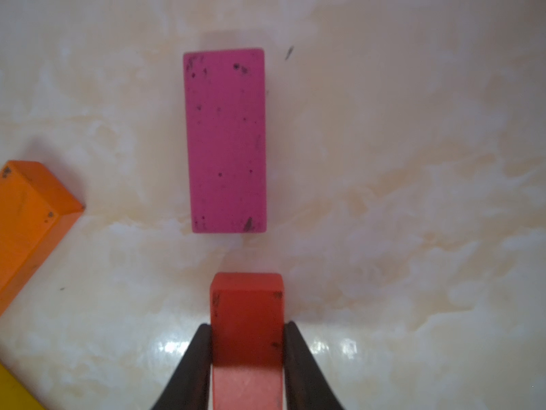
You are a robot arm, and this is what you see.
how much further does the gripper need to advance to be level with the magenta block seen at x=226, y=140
That'd be 2.2 cm.
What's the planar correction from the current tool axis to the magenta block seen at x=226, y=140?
Shift 0.7 cm left and 7.0 cm up.
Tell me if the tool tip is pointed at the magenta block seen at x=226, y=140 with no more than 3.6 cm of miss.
no
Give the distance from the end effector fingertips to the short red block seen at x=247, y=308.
Estimated at 1.7 cm.
